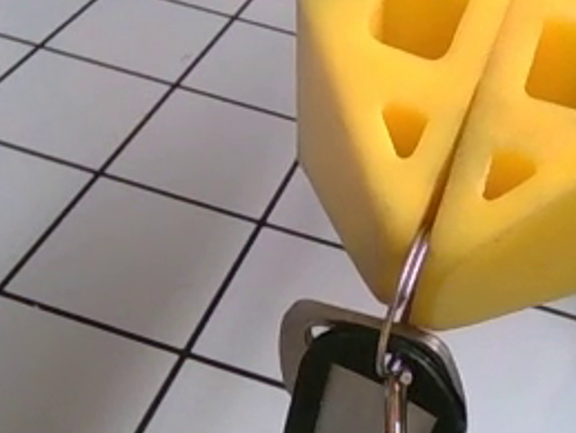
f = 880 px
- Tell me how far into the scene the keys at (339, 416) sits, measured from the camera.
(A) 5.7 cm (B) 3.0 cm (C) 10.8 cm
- C
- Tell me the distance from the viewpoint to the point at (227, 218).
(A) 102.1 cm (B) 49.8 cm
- B
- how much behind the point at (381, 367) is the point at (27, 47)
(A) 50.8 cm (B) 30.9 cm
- A
